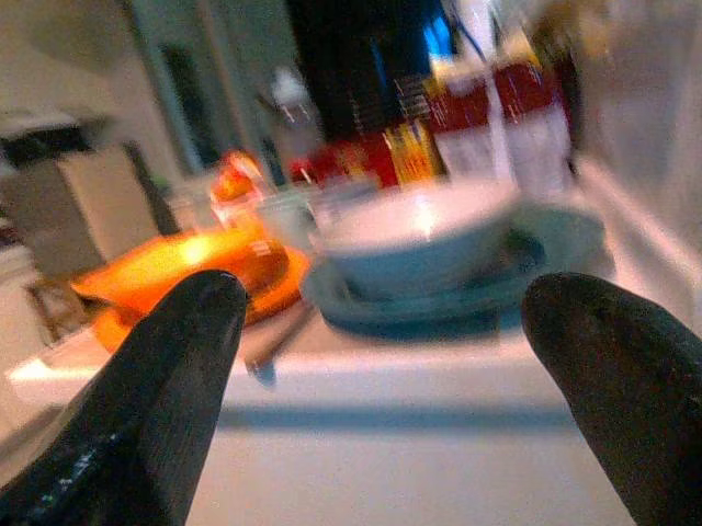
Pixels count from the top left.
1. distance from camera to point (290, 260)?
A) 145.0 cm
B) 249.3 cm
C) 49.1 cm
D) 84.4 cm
C
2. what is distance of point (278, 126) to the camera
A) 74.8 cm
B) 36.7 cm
A
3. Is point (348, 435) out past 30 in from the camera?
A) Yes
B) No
B
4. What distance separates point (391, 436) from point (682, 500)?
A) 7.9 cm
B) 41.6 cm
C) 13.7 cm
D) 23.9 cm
D
